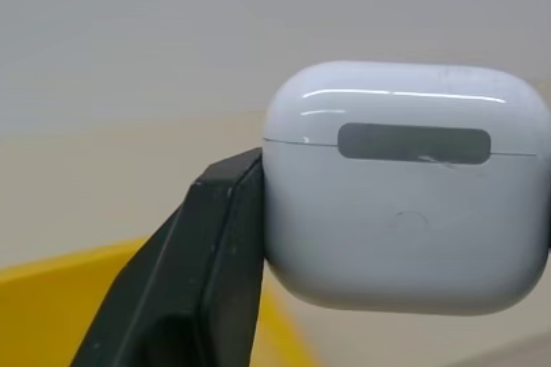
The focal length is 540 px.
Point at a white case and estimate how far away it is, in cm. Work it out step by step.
Pixel: (410, 171)
Edge pixels: (266, 181), (550, 194)
Span in the image = √((550 - 266)² + (194 - 181)²) = 284 px
Real span ≈ 4.7 cm
Distance from the camera = focal length × real span / span in the image = 540 × 4.7 / 284 = 8.9 cm
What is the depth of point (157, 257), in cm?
6.7
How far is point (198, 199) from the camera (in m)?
0.077
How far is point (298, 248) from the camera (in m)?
0.089
